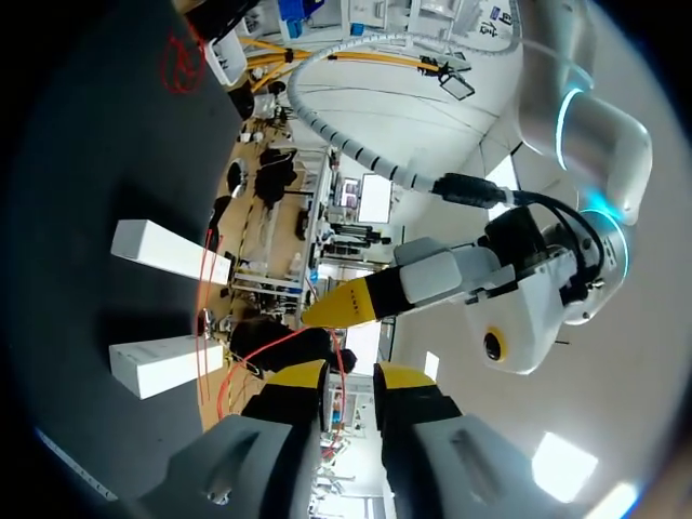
1. Distance of the spot at (304, 203) from camera < 6 m? Yes or no?
yes
2. Depth of the spot at (280, 136) from the viewer?
2.48 m
3. Need the closer of the spot at (513, 215) and the spot at (410, 220) to the camera.
the spot at (513, 215)
4. What's the depth to the spot at (477, 158)?
2.55 m
5. How far is it from the spot at (251, 389) over to the spot at (280, 136)?
3.27 m
6. Depth check: is the spot at (251, 389) in front of the spot at (517, 344) from the camera's point of view? Yes or no?
no
7. What is the true 3D distance from the spot at (513, 215) to the spot at (304, 203)?
4.43 m
